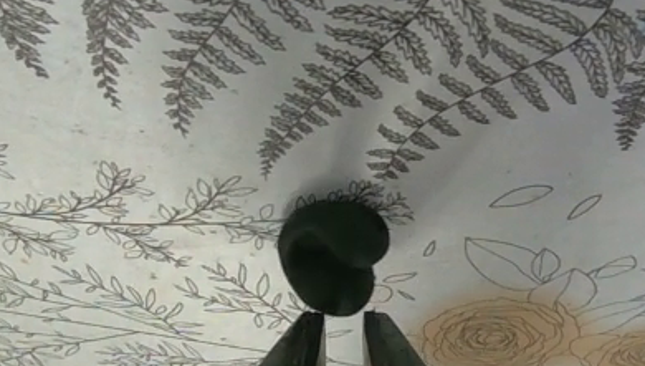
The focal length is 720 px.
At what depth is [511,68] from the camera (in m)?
0.118

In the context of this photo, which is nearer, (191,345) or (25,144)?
(25,144)

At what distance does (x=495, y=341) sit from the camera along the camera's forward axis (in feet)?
0.606

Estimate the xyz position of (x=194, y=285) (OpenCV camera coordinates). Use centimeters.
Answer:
(-3.1, 2.5, 17.2)

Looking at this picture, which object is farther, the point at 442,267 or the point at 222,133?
the point at 442,267

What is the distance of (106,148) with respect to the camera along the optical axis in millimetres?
138

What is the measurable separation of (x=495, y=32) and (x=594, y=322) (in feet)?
0.308

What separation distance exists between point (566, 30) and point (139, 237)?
98mm

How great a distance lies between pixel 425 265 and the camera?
160 millimetres

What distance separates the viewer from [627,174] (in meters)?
0.135

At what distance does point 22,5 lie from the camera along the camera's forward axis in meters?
0.115

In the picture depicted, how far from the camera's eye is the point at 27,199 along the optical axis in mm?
151

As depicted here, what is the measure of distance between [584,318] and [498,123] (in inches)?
2.86

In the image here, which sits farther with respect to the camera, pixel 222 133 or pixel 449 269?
pixel 449 269

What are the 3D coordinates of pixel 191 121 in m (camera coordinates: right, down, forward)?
(-0.024, -0.011, 0.131)

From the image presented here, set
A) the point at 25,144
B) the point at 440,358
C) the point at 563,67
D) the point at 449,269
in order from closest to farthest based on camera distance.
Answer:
1. the point at 563,67
2. the point at 25,144
3. the point at 449,269
4. the point at 440,358

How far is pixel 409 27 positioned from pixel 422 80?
0.036 feet

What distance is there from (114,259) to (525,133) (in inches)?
3.78

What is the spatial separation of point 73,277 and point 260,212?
0.055 meters

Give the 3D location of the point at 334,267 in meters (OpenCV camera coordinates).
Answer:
(0.003, 0.018, 0.148)

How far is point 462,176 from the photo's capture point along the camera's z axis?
138 millimetres

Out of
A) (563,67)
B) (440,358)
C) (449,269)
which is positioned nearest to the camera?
(563,67)

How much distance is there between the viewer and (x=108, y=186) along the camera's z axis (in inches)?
5.76
